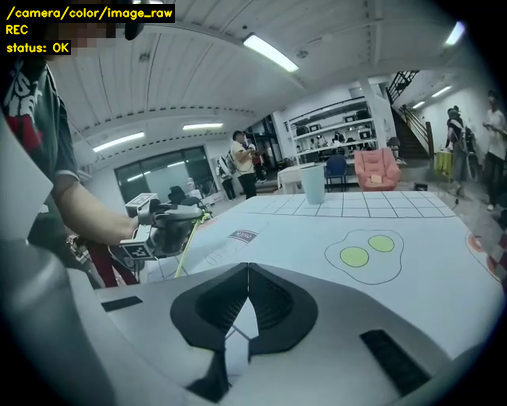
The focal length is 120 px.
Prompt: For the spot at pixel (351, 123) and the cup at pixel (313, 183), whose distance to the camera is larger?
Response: the spot at pixel (351, 123)

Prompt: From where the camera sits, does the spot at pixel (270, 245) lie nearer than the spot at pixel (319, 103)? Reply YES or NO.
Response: YES

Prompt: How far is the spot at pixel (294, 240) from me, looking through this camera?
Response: roughly 9.7 inches

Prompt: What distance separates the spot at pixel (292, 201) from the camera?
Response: roughly 18.3 inches

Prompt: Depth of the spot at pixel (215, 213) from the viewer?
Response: roughly 147.6 inches

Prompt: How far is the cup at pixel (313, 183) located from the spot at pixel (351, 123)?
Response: roughly 114.9 inches

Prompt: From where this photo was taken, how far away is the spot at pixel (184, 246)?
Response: roughly 9.9 inches

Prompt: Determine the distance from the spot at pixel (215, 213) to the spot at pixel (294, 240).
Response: roughly 146.5 inches

